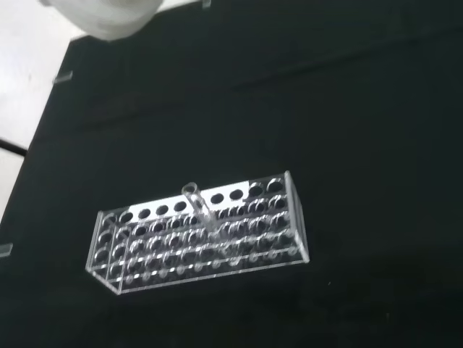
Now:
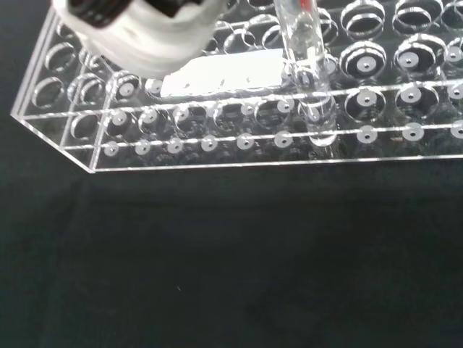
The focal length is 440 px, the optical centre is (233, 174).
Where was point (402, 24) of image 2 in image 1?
[255, 210]
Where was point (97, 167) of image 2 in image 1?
[121, 290]
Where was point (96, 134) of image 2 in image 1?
[121, 272]
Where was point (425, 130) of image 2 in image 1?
[278, 252]
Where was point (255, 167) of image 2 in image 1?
[204, 279]
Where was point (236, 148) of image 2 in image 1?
[194, 271]
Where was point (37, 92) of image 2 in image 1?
[96, 255]
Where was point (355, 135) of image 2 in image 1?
[249, 258]
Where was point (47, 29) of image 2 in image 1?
[97, 224]
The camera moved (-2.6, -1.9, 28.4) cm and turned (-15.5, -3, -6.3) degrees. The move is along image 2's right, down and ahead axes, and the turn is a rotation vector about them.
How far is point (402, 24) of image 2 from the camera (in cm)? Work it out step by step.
Same point in image 1: (255, 210)
Lens distortion: small
With the camera's turn undone = (255, 210) rotated by (15.5, 3, 6.3) degrees = (281, 94)
Shift in x = 281 - 402 = -121 px
Pixels from centre = 281 - 233 = 48 px
Depth = (focal length * move right - pixels from centre * move ahead) / shift = (440 * (-2.6) - 48 * 28.4) / (-121) = (-1144 - 1363.2) / (-121) = -2507.2 / (-121) = 20.7 cm
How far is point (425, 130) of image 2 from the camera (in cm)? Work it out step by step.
Same point in image 1: (278, 252)
Lens distortion: small
With the camera's turn undone = (278, 252) rotated by (15.5, 3, 6.3) degrees = (299, 138)
Shift in x = 299 - 425 = -126 px
Pixels from centre = 299 - 233 = 66 px
Depth = (focal length * move right - pixels from centre * move ahead) / shift = (440 * (-2.6) - 66 * 28.4) / (-126) = (-1144 - 1874.4) / (-126) = -3018.4 / (-126) = 24.0 cm
